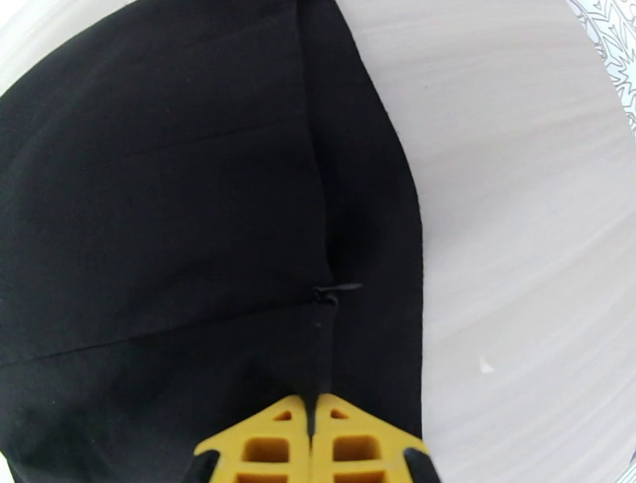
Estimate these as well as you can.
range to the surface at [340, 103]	14 cm.
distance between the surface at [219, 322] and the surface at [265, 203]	5 cm.
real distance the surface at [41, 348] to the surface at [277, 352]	15 cm.
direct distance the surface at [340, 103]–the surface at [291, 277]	8 cm.
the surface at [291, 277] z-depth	14 cm.
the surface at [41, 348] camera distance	14 cm.
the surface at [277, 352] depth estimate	14 cm.
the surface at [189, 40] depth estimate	14 cm.
